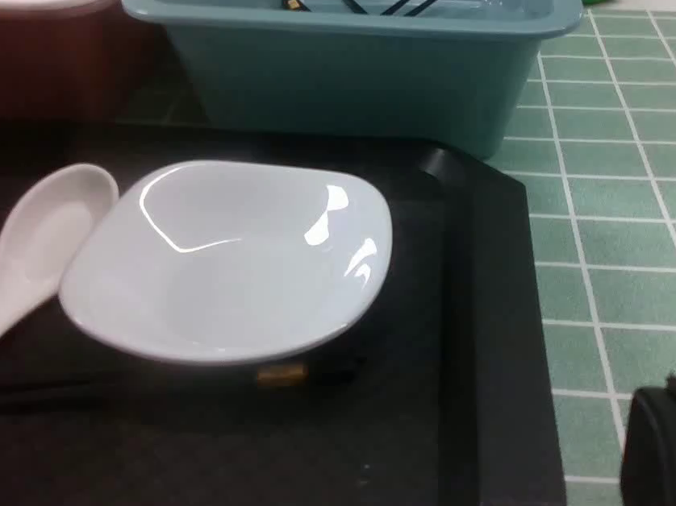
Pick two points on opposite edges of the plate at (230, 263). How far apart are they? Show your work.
Actual size ≈ 12.7 cm
Edges: (80, 250), (385, 278)
Apparent size = √((385 - 80)² + (278 - 250)²) = 306 px
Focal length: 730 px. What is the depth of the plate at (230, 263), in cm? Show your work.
Distance from the camera = focal length · actual size / apparent size = 730 · 12.7 / 306 = 30.3 cm
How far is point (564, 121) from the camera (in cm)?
46.8
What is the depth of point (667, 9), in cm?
62.4
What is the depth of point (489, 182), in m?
0.357
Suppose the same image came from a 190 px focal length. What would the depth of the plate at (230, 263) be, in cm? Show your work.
Distance from the camera = focal length · actual size / apparent size = 190 · 12.7 / 306 = 7.9 cm
